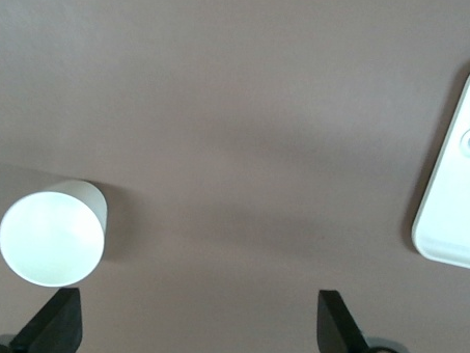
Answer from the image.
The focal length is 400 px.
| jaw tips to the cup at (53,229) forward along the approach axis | 14.1 cm |
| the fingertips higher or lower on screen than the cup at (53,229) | lower |
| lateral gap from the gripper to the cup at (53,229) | left: 12.0 cm |
